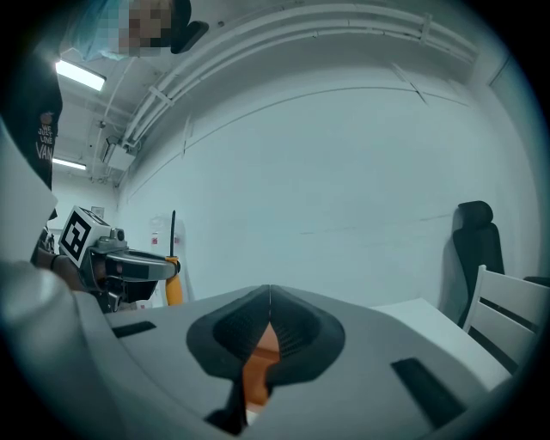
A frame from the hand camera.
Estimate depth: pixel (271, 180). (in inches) Measured from the camera, pixel (271, 180) is 32.5 in away.
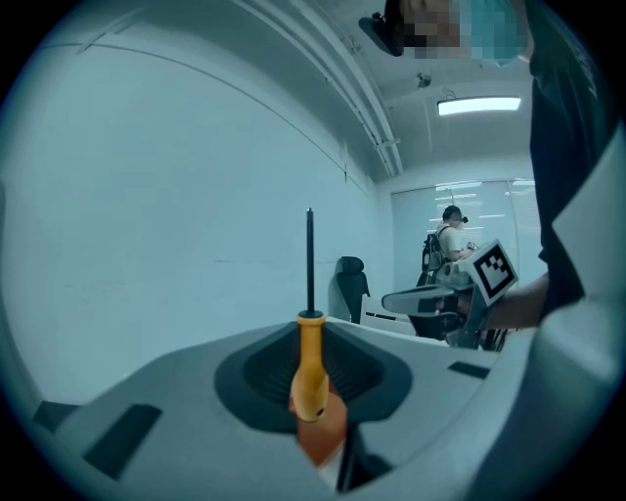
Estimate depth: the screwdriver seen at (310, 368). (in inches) Measured from the camera, the screwdriver seen at (310, 368) is 3.8 in away.
